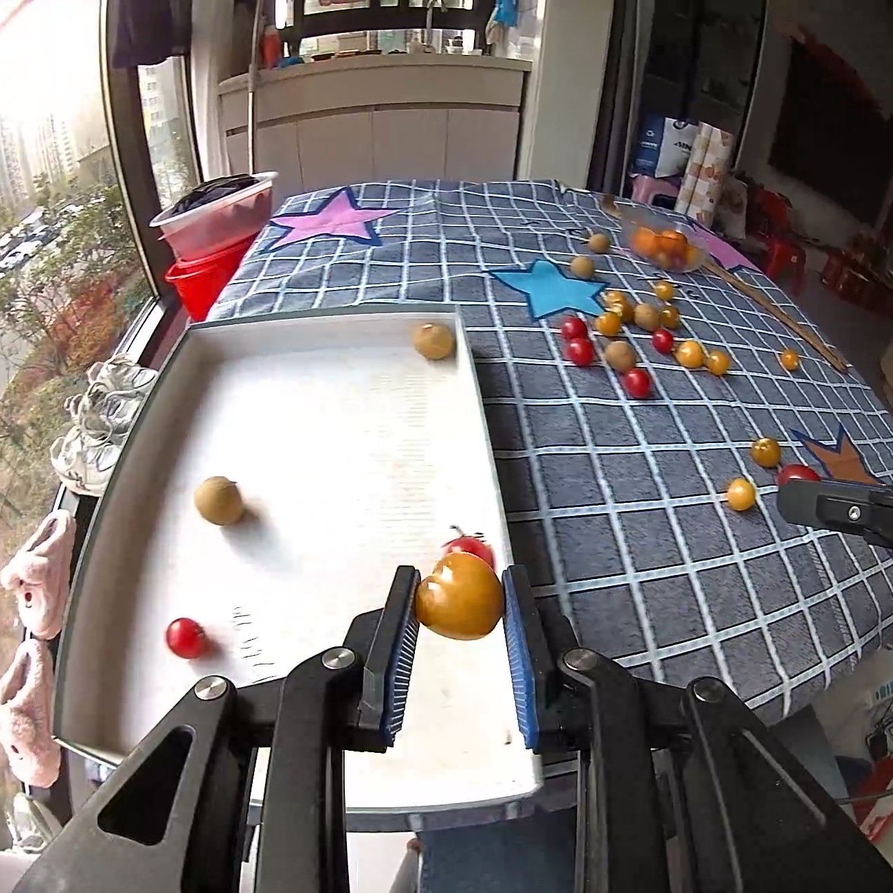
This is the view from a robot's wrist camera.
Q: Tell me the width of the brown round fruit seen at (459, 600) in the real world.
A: 0.9 inches.
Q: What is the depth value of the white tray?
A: 9.4 inches.
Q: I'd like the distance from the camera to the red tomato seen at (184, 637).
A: 5.7 inches.
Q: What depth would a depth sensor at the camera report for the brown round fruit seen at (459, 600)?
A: 4.1 inches.
